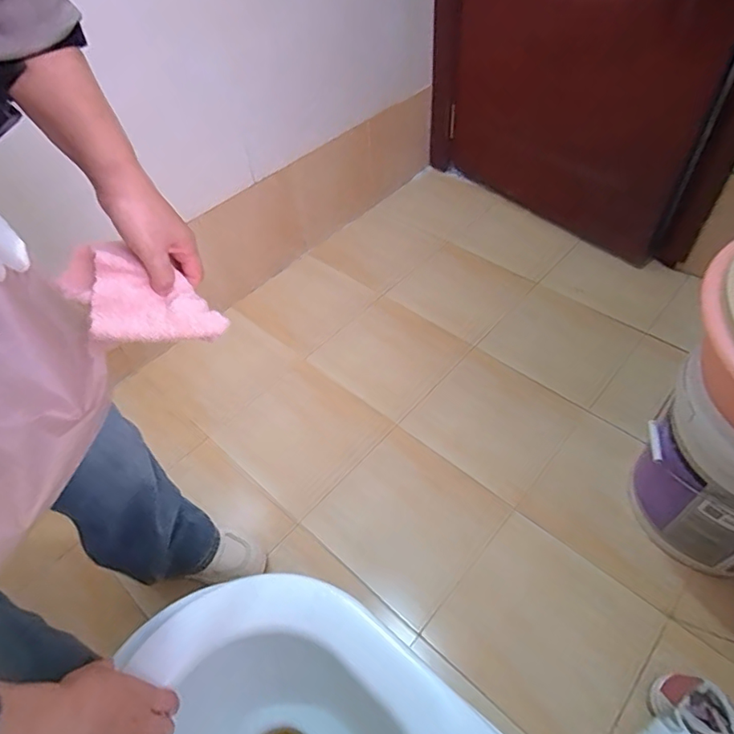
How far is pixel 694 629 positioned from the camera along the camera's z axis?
2.815 ft

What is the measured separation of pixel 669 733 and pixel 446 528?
437 mm

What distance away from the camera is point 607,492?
1.033 m

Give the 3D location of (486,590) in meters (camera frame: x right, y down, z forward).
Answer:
(0.217, 0.408, 0.929)

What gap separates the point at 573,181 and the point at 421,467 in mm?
1055

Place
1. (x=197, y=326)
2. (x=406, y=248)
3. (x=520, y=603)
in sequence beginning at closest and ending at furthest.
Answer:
(x=197, y=326), (x=520, y=603), (x=406, y=248)

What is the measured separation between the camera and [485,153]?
66.06 inches

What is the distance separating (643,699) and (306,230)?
1289mm

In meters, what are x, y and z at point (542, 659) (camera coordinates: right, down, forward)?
(0.292, 0.488, 0.850)

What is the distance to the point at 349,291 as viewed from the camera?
1.430 metres

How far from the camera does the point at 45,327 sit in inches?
21.17

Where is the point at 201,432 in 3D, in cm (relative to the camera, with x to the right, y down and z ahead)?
(-37.0, 14.7, 114.3)

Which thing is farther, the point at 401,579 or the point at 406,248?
the point at 406,248

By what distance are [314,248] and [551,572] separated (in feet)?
3.488

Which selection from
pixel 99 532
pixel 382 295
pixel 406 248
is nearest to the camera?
pixel 99 532

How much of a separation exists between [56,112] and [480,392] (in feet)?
3.302

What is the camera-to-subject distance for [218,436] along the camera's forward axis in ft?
3.751

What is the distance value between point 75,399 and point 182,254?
8.26 inches

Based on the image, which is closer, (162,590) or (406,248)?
(162,590)

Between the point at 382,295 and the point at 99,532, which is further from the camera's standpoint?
the point at 382,295

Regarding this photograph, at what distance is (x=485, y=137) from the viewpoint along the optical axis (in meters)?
1.633

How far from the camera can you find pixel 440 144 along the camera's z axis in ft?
5.826

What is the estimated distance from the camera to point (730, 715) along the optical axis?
715 millimetres
